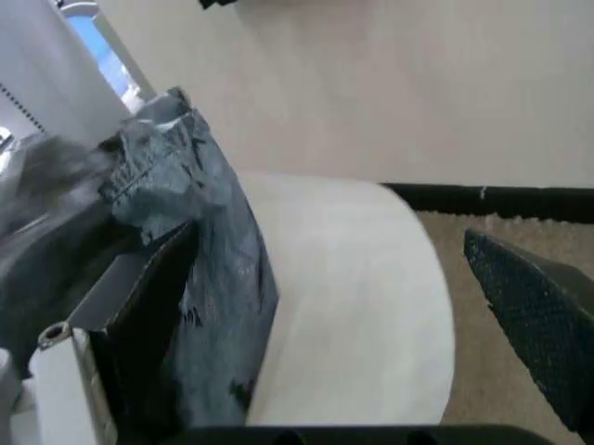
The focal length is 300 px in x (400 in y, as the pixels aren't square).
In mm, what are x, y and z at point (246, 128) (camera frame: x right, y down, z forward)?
(-113, -182, 752)

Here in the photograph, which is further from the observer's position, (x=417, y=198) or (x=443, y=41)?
(x=417, y=198)

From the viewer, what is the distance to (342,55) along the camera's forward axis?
499 mm

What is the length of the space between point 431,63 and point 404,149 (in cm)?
14.1

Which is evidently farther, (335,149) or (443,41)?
(335,149)

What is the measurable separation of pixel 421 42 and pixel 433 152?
159 millimetres

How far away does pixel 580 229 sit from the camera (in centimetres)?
46.2

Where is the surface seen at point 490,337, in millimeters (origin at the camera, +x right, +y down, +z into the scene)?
(304, 129, 451)

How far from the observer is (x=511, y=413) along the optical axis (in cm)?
39.5

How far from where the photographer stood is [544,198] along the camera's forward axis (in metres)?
0.47

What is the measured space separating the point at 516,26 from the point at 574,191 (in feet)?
0.75

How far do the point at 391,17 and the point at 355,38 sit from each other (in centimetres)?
6.1

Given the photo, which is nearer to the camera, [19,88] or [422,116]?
[422,116]

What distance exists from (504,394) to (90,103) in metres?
1.55

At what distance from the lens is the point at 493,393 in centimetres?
41.5

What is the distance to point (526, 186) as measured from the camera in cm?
48.2

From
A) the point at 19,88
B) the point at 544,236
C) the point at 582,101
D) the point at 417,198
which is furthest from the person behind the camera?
the point at 19,88

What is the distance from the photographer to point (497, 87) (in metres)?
0.41

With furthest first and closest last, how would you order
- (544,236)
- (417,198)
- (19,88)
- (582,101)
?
1. (19,88)
2. (417,198)
3. (544,236)
4. (582,101)

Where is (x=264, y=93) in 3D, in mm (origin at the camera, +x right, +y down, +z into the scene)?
(-57, -212, 641)

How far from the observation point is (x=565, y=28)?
33.5 cm

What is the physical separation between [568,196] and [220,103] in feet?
2.27

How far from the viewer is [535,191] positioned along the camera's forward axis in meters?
0.48
